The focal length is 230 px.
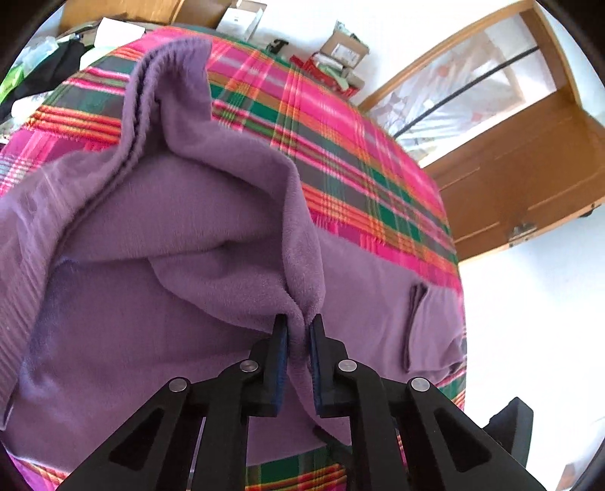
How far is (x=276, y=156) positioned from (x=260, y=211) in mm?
35

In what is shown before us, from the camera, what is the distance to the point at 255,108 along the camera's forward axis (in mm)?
230

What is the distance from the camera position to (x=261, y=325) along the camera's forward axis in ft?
0.386

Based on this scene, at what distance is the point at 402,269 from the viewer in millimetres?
259

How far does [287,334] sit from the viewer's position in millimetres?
102

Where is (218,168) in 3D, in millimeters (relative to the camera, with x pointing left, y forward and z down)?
(52, 131, -57)

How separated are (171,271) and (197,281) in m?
0.018

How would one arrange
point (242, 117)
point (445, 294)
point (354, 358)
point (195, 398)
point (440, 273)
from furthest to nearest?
1. point (440, 273)
2. point (445, 294)
3. point (242, 117)
4. point (354, 358)
5. point (195, 398)

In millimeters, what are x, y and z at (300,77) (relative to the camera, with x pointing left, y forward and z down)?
(3, 329, -331)

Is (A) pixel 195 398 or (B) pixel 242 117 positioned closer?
(A) pixel 195 398

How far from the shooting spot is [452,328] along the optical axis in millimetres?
288

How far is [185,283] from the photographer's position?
0.122 metres

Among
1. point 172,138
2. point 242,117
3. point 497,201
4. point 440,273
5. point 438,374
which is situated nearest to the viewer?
point 172,138

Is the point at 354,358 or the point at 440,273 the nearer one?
the point at 354,358

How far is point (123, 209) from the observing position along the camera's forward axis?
0.097 m

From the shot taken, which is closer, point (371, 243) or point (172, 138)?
point (172, 138)

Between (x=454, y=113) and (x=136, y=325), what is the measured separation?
6.485 feet

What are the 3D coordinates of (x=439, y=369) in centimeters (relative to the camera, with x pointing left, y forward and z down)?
(-18.5, 24.9, 14.7)

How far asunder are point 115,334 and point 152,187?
8.8 centimetres

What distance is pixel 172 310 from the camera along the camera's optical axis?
0.409 feet

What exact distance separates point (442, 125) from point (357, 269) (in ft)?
5.958

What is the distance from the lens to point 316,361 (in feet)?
0.270

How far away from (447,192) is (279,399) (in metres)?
1.699
